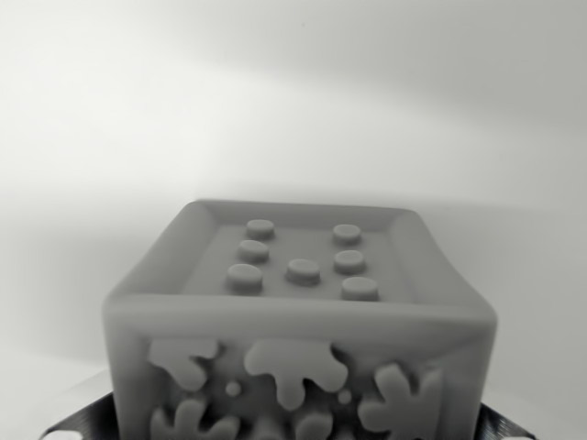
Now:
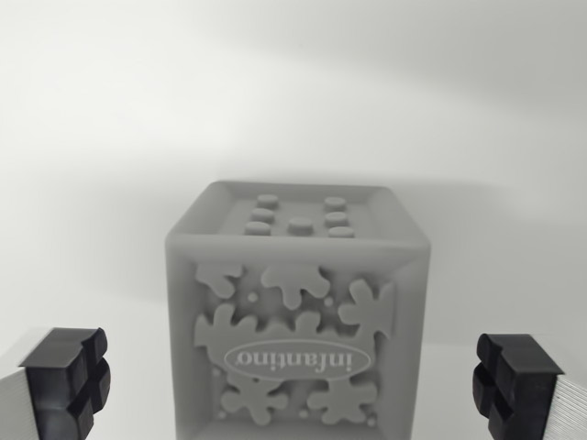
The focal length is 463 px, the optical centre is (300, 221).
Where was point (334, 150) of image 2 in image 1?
[347, 166]
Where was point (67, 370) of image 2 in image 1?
out of view
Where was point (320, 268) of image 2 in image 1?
[333, 345]
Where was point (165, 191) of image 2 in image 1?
[130, 213]
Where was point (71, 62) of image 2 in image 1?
[8, 47]
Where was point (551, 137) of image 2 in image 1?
out of view
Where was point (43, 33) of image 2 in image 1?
out of view
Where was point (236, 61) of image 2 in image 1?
[222, 49]
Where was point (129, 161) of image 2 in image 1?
[84, 175]
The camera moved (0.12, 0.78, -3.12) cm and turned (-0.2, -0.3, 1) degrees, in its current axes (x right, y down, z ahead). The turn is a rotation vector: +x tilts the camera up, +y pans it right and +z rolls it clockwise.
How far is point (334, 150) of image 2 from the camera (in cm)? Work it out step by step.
In image 1: (347, 166)
Lens distortion: small
With the camera's turn undone = (347, 166) rotated by (0.2, 0.3, -1) degrees = (348, 163)
Shift in x = 348 - 334 = 14 px
Pixels from centre = 348 - 300 = 48 px
Depth = (focal length × move right - pixels from centre × move ahead) / shift = (463 × 0.12 - 48 × (-3.12)) / 14 = (55.56 - (-149.76)) / 14 = 205.32 / 14 = 14.7 cm
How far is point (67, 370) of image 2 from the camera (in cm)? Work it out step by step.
In image 1: out of view, so can't triangulate
Depth by eye ≈ 8.8 cm
